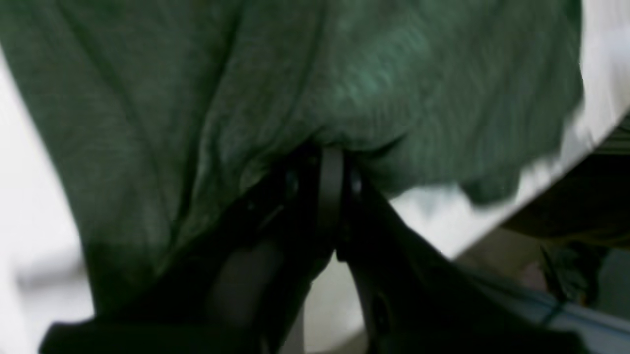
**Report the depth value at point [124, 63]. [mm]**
Estimated at 83mm.

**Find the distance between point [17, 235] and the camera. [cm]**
7.6cm, roughly.

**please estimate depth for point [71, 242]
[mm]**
Roughly 82mm.

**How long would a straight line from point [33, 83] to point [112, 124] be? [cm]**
About 2.1cm apart.

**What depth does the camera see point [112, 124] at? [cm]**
Point [112, 124] sits about 8.3cm away.

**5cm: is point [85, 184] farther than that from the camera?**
Yes.

